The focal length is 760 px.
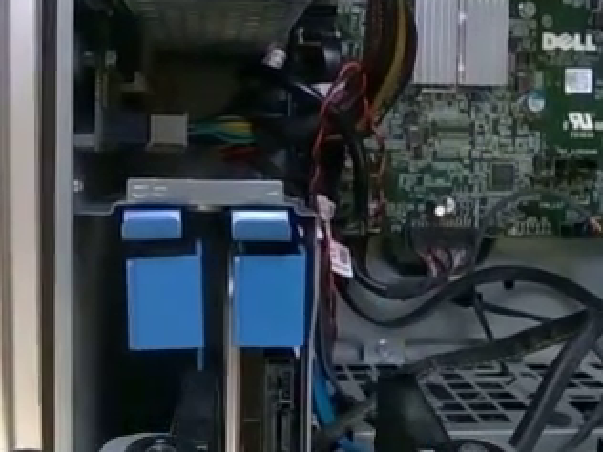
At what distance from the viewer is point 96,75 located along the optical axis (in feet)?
0.717

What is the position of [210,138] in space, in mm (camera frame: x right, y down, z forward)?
(-34, -33, 279)

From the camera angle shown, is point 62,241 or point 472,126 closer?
point 62,241

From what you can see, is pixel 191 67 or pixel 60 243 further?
pixel 191 67

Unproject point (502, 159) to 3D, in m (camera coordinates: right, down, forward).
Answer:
(0.094, -0.032, 0.363)

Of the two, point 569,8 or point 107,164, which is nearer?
point 107,164

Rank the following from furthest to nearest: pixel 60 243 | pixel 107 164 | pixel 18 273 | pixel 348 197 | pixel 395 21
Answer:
pixel 18 273
pixel 348 197
pixel 395 21
pixel 107 164
pixel 60 243

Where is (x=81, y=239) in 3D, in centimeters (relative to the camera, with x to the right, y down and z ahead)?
(-6.2, 0.4, 21.1)

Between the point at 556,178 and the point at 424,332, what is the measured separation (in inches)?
3.82

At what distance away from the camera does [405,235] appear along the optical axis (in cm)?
35.8

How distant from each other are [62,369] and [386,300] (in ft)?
0.657

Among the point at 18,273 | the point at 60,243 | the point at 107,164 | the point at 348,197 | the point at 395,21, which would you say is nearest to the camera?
the point at 60,243

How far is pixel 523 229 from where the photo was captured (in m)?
0.369

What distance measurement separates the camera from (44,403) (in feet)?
0.658

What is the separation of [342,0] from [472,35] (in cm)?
6.1

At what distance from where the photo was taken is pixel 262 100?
1.087ft

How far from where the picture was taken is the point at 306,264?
0.219 metres

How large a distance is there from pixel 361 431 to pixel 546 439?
77 mm

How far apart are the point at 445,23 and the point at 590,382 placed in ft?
0.572

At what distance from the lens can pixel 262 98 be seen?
331 millimetres

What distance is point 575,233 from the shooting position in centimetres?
37.1

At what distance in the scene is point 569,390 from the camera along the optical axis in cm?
34.2

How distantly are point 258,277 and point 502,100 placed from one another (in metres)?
0.194
